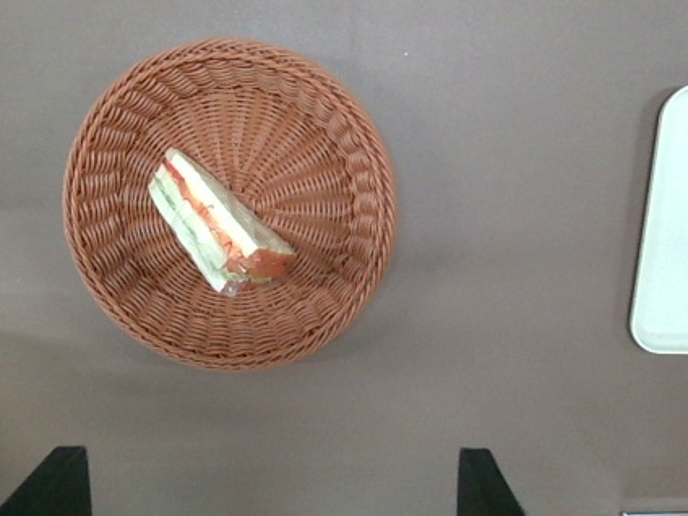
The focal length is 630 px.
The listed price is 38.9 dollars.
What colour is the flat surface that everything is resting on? Grey
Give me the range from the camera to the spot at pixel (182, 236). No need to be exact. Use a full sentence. The distance between the lens and the spot at pixel (182, 236) is 524 millimeters.
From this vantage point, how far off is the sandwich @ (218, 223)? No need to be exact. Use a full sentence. The distance from the camera to the sandwich @ (218, 223) is 507 millimeters.
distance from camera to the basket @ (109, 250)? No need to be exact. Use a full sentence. The range from the camera to the basket @ (109, 250) is 581 millimeters.
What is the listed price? The listed price is 38.9 dollars.
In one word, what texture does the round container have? Woven
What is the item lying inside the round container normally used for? It is normally eaten as a snack or a light meal.
